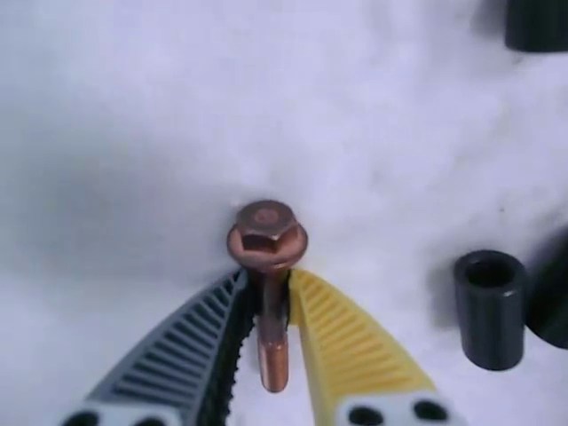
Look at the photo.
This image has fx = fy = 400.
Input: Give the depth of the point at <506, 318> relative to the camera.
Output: 4.3 in
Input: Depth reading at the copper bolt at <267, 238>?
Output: 3.9 in
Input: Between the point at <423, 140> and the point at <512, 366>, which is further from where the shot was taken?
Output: the point at <512, 366>
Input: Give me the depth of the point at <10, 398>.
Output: 5.9 in
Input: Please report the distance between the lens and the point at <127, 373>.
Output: 3.4 in
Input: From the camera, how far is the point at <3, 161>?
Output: 3.9 in
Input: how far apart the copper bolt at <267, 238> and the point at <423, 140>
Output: 1.8 in
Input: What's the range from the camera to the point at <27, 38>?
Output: 3.3 in
